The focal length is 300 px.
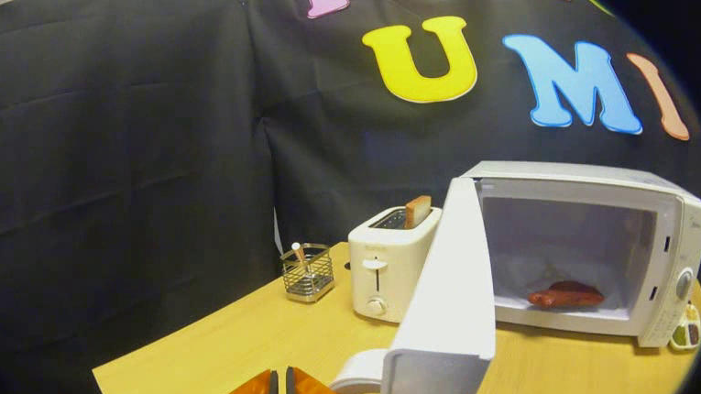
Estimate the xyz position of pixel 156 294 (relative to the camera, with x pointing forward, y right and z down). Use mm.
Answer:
(637, -514, 284)

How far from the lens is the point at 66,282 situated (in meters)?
0.44

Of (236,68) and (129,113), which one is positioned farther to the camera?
(236,68)

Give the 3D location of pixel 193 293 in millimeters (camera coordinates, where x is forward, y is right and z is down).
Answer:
(733, -446, 309)

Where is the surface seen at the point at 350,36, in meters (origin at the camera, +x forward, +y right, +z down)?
(0.821, 0.034, -0.587)

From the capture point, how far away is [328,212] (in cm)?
95.2

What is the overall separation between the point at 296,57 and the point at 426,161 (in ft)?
1.93

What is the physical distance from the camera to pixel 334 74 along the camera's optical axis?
871mm

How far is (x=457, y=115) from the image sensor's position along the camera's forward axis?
2.365 ft

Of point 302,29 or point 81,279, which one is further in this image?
point 302,29

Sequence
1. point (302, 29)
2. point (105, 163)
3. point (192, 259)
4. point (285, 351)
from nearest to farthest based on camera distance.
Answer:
point (285, 351) < point (105, 163) < point (192, 259) < point (302, 29)

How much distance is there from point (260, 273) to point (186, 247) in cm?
29.6

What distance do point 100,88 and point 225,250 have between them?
2.222ft

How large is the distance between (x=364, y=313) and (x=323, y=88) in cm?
76.4

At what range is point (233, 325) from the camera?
1.532 feet

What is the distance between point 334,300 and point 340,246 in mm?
362

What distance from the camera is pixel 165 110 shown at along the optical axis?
701 mm

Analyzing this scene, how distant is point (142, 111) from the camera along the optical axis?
25.34 inches

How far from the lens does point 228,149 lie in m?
0.88

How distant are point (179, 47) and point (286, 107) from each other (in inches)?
17.25

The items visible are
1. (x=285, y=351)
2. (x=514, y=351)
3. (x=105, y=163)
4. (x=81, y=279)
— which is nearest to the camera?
(x=514, y=351)

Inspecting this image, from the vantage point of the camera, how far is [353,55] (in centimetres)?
83.2

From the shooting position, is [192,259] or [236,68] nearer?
[192,259]
